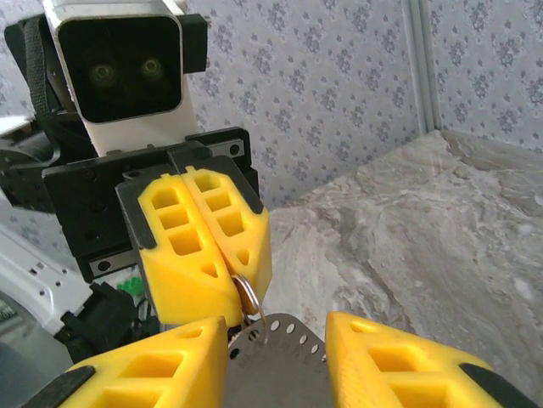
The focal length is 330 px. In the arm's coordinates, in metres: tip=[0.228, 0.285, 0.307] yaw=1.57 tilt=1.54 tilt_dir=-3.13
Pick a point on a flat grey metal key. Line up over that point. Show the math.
Flat grey metal key: at (284, 365)
Where the gripper would land: below the picture
Gap right in the picture ≈ -0.005 m
Gap up in the picture ≈ 0.008 m
Picture right, in the arm's axes = (cos(yaw), sin(yaw)) = (cos(1.57), sin(1.57)) = (0.001, 1.000)
Picture up, in the arm's axes = (-sin(yaw), cos(yaw)) = (-1.000, 0.001)
Move = gap right * picture right + gap up * picture up = -0.005 * (0.001, 1.000) + 0.008 * (-1.000, 0.001) = (-0.008, -0.005) m
New position = tip + move = (0.228, 0.285) + (-0.008, -0.005) = (0.220, 0.280) m
Distance to move = sqrt((-0.008)^2 + (-0.005)^2) = 0.009 m
Already lined up (within 0.02 m)? 0.009 < 0.02, so yes
